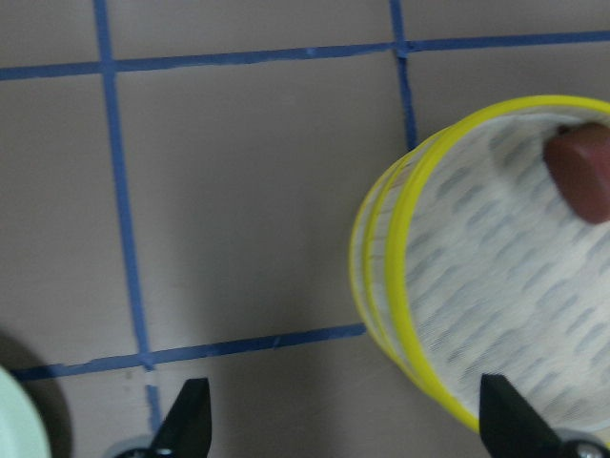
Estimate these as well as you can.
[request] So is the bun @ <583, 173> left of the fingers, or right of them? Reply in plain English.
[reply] Horizontally, the bun @ <583, 173> is offset from the gripper to the right.
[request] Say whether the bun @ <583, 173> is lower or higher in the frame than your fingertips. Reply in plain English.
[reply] In the frame, the bun @ <583, 173> appears higher than the fingertips.
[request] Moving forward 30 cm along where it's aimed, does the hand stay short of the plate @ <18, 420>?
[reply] no
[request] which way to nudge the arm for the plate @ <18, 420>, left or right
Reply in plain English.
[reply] With the gripper as reference, the plate @ <18, 420> sits to the left.
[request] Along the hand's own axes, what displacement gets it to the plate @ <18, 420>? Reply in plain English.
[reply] The fingertips will meet the plate @ <18, 420> after a gripper-frame move of 9.6 in to the left, 4.5 in down and 7.0 in forward.
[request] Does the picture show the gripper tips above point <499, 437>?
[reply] Yes.
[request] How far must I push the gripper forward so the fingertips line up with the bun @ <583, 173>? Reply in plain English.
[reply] The along-axis distance from the fingertips to the bun @ <583, 173> works out to 7.2 in.
